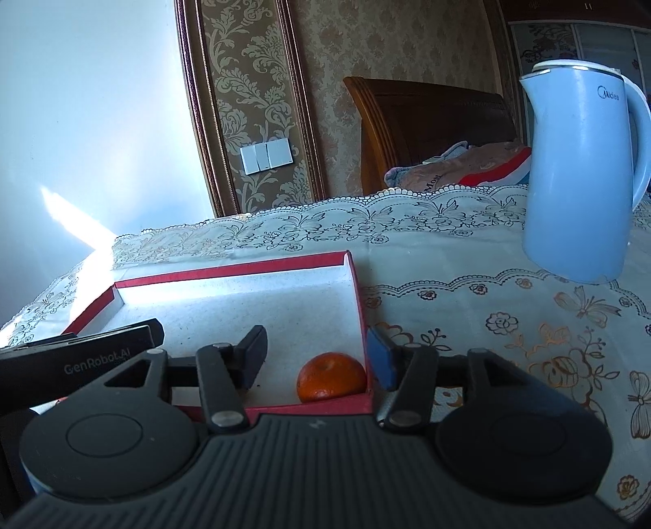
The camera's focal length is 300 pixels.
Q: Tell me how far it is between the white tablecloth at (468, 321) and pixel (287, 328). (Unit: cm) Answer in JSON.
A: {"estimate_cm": 15.8}
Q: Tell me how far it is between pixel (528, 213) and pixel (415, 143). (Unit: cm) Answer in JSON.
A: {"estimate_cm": 104.8}
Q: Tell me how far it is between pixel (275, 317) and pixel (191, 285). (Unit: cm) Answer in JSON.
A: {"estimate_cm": 12.5}
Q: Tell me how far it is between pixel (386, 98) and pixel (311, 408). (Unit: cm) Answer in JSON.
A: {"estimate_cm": 127.4}
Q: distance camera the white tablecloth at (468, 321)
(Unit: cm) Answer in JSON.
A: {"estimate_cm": 22.7}
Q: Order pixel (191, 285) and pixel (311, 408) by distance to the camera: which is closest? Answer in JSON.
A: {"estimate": "pixel (311, 408)"}
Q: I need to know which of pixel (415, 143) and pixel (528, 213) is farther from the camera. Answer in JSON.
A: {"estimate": "pixel (415, 143)"}
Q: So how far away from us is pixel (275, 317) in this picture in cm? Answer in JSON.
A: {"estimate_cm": 28.4}
